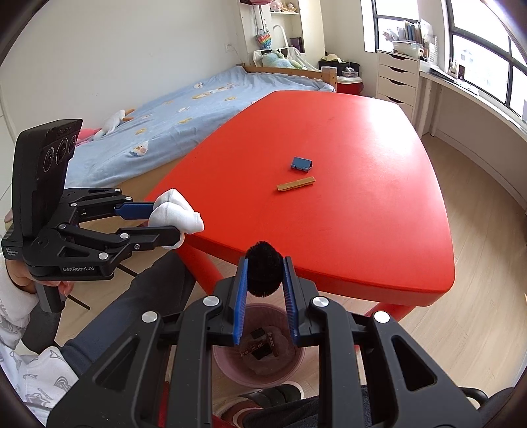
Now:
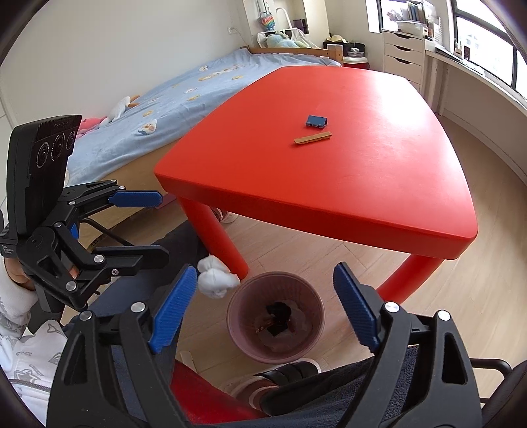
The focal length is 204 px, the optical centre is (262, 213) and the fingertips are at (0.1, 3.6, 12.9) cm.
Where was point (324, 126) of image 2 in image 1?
[309, 169]
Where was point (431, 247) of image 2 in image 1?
[402, 298]
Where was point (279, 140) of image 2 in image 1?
[262, 185]
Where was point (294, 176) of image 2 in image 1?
[273, 229]
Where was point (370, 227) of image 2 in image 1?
[341, 283]
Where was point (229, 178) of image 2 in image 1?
[213, 226]
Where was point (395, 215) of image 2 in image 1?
[368, 272]
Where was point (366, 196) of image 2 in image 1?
[342, 252]
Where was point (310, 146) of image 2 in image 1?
[293, 193]
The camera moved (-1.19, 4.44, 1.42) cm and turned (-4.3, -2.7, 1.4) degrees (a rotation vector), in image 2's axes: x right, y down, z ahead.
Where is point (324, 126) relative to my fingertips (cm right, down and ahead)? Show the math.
Same point in image 1: (309, 169)
Lens distortion: too large to triangulate
Estimated depth ≈ 30.2 cm
Right of the camera ≈ 10.2 cm
Down from the camera ≈ -14.4 cm
From the fingertips = (right, down, depth) - fingertips = (10.2, -14.4, 30.2) - (0.1, 3.6, 12.9) = (10.1, -18.0, 17.3) cm
Between the fingers? no
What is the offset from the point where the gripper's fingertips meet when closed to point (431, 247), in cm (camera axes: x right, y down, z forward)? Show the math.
Same point in image 1: (402, 298)
Lens distortion: too large to triangulate
Estimated depth ≈ 16.6 cm
Right of the camera ≈ 18.9 cm
Down from the camera ≈ 3.8 cm
From the fingertips = (right, down, depth) - fingertips = (18.9, 3.8, 16.6) - (0.1, 3.6, 12.9) = (18.8, 0.2, 3.7) cm
Between the fingers? no
